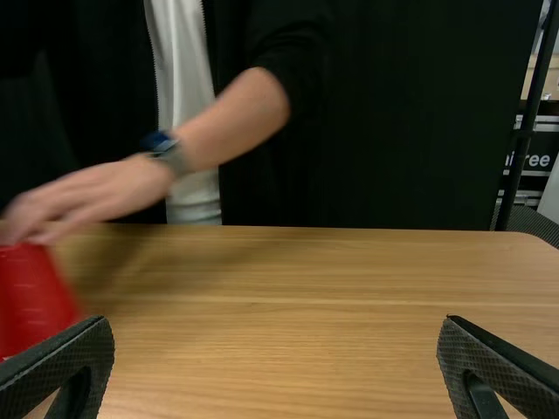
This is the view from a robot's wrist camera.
depth to the point at x=433, y=365 (m): 0.335
the point at x=277, y=356 z-depth (m): 0.345
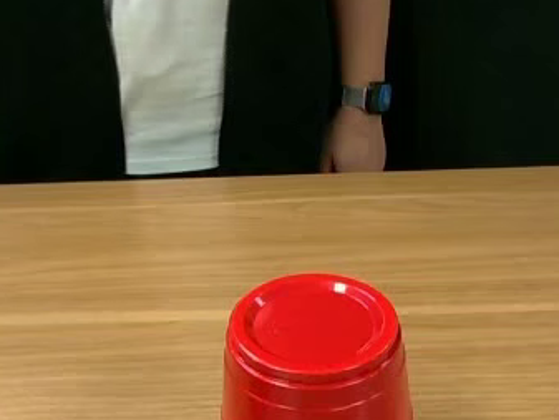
depth to the point at x=196, y=359 (m): 0.396
the point at x=63, y=367 z-depth (m): 0.392
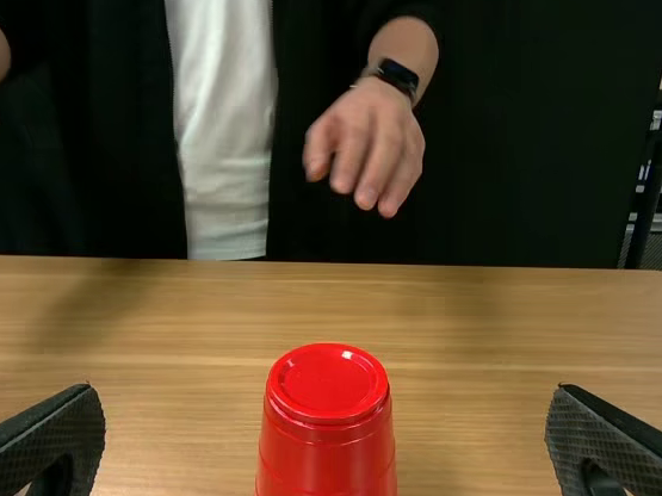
depth to the point at x=500, y=317 (m): 0.516
the point at x=274, y=303 z-depth (m): 0.539
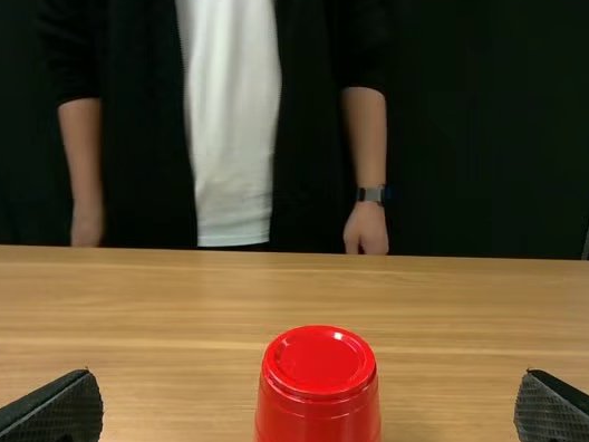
depth to the point at x=277, y=31 (m): 0.617
the point at x=105, y=5 z-depth (m): 0.636
